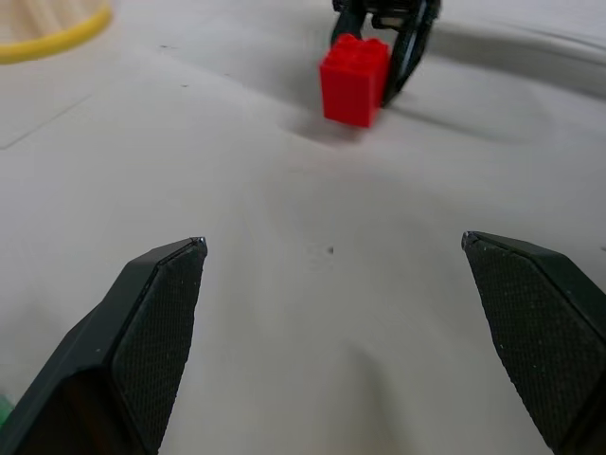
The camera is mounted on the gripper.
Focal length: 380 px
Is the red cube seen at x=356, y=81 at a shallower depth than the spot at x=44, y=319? Nope.
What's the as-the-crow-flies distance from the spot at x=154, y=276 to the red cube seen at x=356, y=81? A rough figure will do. 17 cm.
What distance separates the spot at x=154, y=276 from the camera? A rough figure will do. 7 cm.
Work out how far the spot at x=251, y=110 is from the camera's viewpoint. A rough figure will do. 26 cm.
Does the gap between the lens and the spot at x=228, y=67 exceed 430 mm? Nope.
